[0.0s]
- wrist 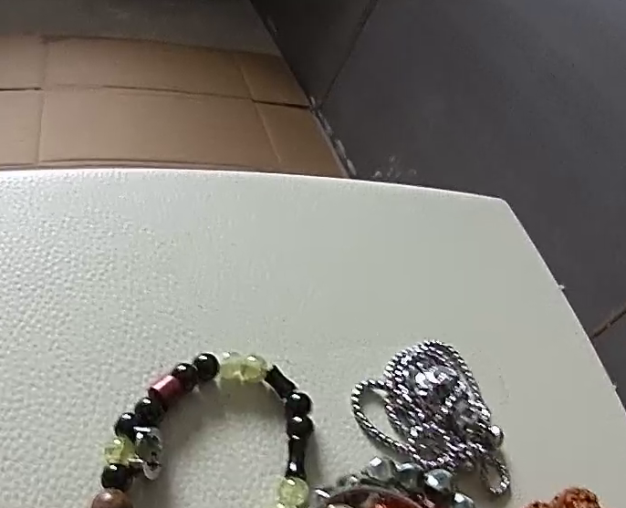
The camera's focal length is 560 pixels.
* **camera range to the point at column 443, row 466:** 6.3 inches.
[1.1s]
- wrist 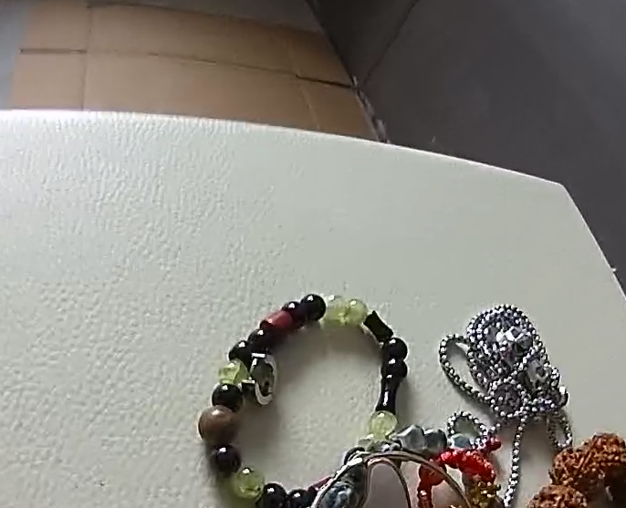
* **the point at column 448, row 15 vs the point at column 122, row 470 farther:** The point at column 448, row 15.
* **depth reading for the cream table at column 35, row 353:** 5.0 inches.
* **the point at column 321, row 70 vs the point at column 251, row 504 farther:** The point at column 321, row 70.
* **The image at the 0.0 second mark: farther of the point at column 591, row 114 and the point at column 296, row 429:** The point at column 591, row 114.
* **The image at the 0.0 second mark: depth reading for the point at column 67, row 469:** 4.8 inches.
